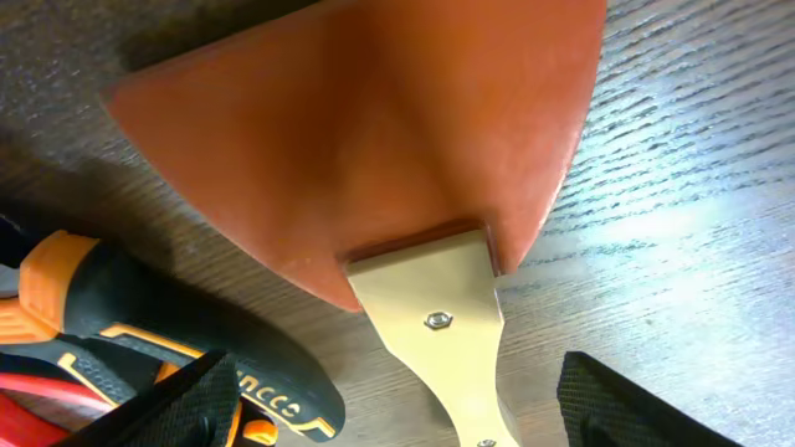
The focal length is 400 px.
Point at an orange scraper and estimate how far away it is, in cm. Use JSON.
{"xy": [360, 132], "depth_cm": 7.8}
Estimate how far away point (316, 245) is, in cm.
9.3
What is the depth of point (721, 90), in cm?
8.8
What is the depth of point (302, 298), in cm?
12.3
